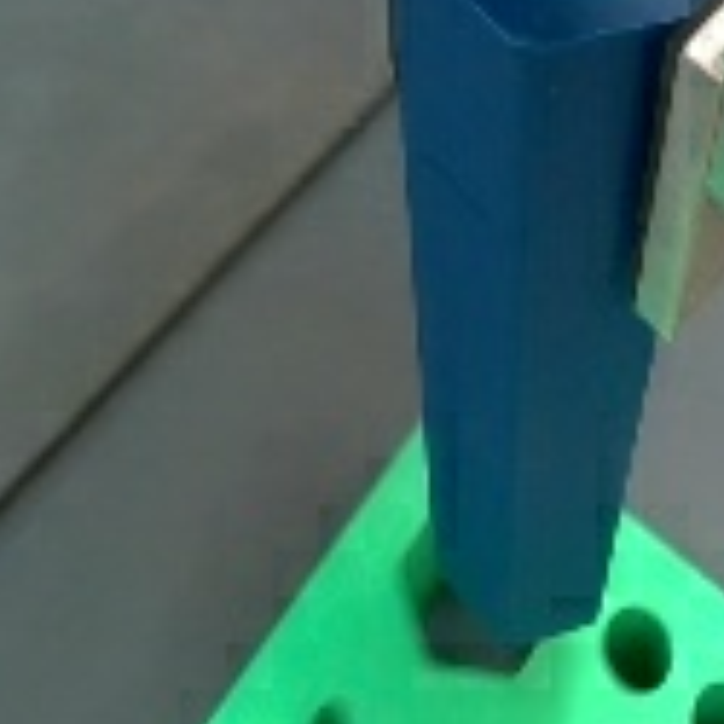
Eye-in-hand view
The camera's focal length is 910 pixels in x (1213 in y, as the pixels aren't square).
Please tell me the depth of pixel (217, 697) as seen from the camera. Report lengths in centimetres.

It's roughly 33.5 centimeters from the lens.

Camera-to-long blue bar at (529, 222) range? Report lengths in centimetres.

I'd say 13.2 centimeters.

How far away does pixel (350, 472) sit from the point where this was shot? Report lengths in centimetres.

37.3 centimeters from the camera.

